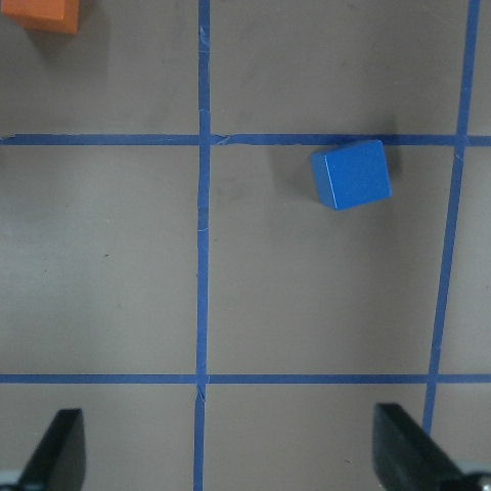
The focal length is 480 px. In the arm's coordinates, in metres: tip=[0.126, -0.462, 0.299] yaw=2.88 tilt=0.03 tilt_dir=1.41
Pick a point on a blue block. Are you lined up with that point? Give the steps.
Blue block: pixel (350, 173)
Where the gripper would land: (202, 262)
Offset right in the picture ≈ 0.123 m
Offset up in the picture ≈ 0.082 m
Picture right, in the arm's axes = (cos(yaw), sin(yaw)) = (cos(2.88), sin(2.88)) = (-0.966, 0.259)
Picture up, in the arm's axes = (-sin(yaw), cos(yaw)) = (-0.259, -0.966)
Move = offset right × picture right + offset up × picture up = 0.123 × (-0.966, 0.259) + 0.082 × (-0.259, -0.966) = (-0.140, -0.047) m
New position = tip + move = (0.126, -0.462) + (-0.140, -0.047) = (-0.014, -0.509) m
Length of the move = √((-0.140)² + (-0.047)²) = 0.148 m
Lined up (within 0.02 m)? 0.148 ≥ 0.02, so no
